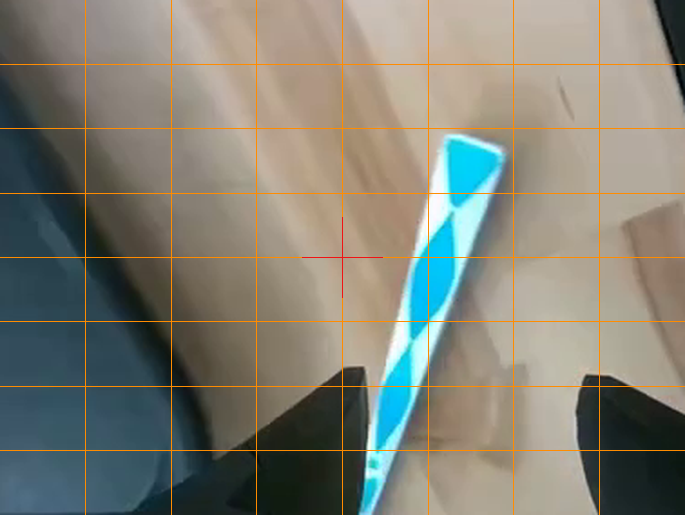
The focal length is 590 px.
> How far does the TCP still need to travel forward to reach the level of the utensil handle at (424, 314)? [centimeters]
Roughly 4.4 cm ahead of the tips.
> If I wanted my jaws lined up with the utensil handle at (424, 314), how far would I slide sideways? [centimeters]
About 0.9 cm to the left, I think.
